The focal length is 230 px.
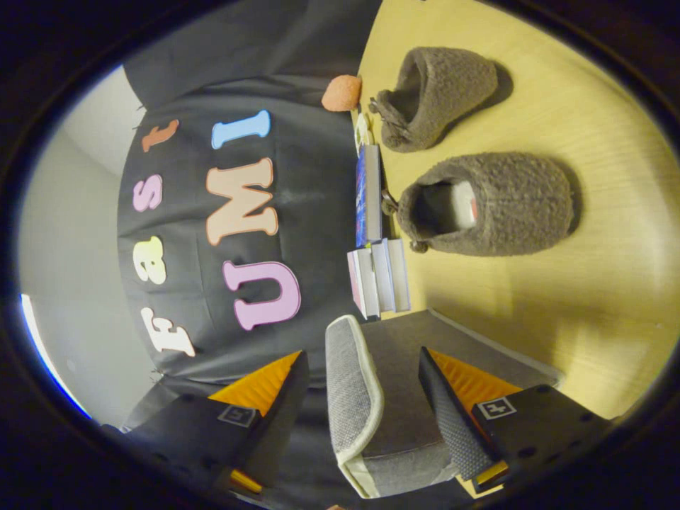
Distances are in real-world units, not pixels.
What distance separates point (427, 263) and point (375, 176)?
0.27 m

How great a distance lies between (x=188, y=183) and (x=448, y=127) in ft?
3.37

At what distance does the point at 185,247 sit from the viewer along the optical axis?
829 mm

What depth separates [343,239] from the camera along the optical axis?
2.919 ft

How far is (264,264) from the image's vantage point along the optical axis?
867 mm

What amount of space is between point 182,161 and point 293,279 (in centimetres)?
84.1

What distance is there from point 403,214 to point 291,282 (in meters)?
0.75

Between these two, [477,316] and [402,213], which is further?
[477,316]

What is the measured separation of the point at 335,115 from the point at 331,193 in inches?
17.20

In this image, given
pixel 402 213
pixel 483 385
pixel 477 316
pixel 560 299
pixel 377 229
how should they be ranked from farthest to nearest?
pixel 377 229
pixel 477 316
pixel 402 213
pixel 560 299
pixel 483 385

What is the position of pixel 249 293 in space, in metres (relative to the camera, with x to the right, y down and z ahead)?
(-0.362, 0.171, 0.864)

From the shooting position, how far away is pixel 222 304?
853 mm

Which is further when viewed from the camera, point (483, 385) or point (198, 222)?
point (198, 222)

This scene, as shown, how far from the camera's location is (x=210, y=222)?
0.84 meters

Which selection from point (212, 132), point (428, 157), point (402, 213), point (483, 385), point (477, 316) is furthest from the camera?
point (212, 132)

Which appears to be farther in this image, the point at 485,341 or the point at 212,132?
the point at 212,132

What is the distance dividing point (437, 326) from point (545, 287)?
0.18 metres

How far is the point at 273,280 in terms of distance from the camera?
87.2 cm

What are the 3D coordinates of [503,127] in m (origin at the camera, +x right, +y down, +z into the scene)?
(0.133, -0.129, 0.131)

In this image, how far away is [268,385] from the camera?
0.10 m

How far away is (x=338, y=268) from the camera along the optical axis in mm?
892

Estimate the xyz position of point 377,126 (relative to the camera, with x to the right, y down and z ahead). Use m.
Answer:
(0.082, -0.367, 0.489)

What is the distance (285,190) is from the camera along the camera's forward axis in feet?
2.84
